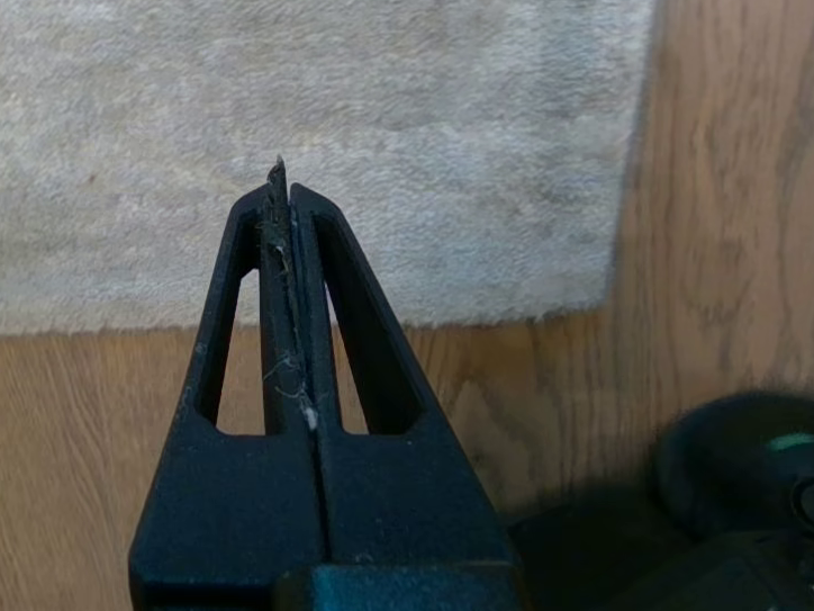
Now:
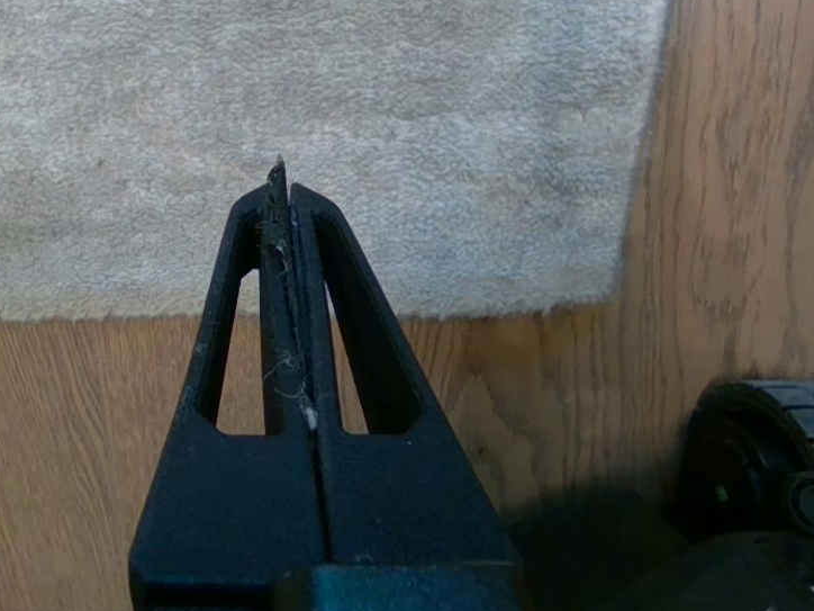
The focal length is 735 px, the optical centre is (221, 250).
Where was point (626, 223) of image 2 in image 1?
[617, 229]
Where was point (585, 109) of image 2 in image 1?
[572, 117]
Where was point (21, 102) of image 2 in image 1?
[13, 120]
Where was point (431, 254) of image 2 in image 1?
[422, 264]
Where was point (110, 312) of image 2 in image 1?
[106, 325]
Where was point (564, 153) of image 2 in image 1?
[553, 161]
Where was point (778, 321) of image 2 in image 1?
[772, 323]
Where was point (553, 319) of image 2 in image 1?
[546, 325]
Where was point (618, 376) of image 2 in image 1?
[613, 380]
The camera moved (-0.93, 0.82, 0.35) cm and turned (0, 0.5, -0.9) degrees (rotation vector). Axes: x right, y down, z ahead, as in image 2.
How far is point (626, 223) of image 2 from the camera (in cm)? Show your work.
Same point in image 1: (617, 229)
Lens distortion: small
Corrected for the turn = (617, 229) rotated by (0, -0.5, 0.9) degrees = (609, 235)
Parallax in x = 609 - 626 = -17 px
Pixels from centre = 609 - 221 = 388 px
Depth = (focal length * move right - pixels from centre * move ahead) / parallax = (735 * (-0.93) - 388 * 0.35) / (-17) = (-683.55 - 135.8) / (-17) = -819.35 / (-17) = 48.2 cm
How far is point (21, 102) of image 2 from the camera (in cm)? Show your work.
Same point in image 1: (13, 120)
Lens distortion: small
Corrected for the turn = (13, 120) rotated by (0, -0.5, 0.9) degrees = (8, 116)
Parallax in y = 116 - 102 = 14 px
Pixels from centre = 116 - 250 = -134 px
Depth = (focal length * move down - pixels from centre * move ahead) / parallax = (735 * 0.82 - (-134) * 0.35) / 14 = (602.7 - (-46.9)) / 14 = 649.6 / 14 = 46.4 cm
